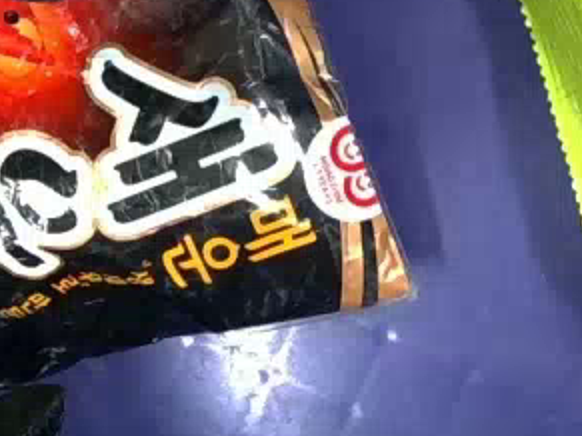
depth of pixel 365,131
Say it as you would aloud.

Two hundred nine millimetres

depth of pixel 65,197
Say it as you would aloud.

One hundred ninety millimetres

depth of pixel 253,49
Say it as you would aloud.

One hundred eighty-one millimetres

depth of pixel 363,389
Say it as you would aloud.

Two hundred twenty-five millimetres

